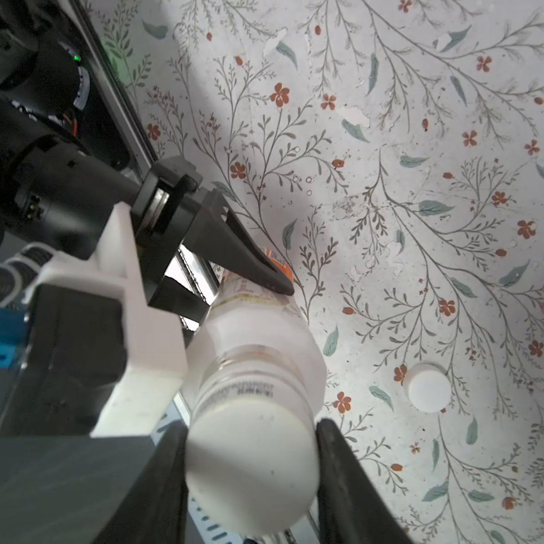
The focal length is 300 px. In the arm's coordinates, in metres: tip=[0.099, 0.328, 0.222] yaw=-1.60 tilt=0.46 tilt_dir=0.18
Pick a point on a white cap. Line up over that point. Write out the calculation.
White cap: pixel (245, 452)
Spot straight below the gripper: (254, 440)
Error right in the image ≈ -0.001 m
Error up in the image ≈ 0.001 m
Image right, in the arm's axes = (cos(yaw), sin(yaw)) = (cos(-1.60), sin(-1.60)) = (-0.029, -1.000)
Image up, in the arm's axes = (-sin(yaw), cos(yaw)) = (1.000, -0.029)
Move = error right × image right + error up × image up = -0.001 × (-0.029, -1.000) + 0.001 × (1.000, -0.029) = (0.001, 0.001) m
Goal = tip + move = (0.099, 0.328) + (0.001, 0.001) = (0.100, 0.329) m
Length of the move = √(0.001² + 0.001²) = 0.001 m
Lined up before moving (within 0.02 m)? 0.001 < 0.02, so yes
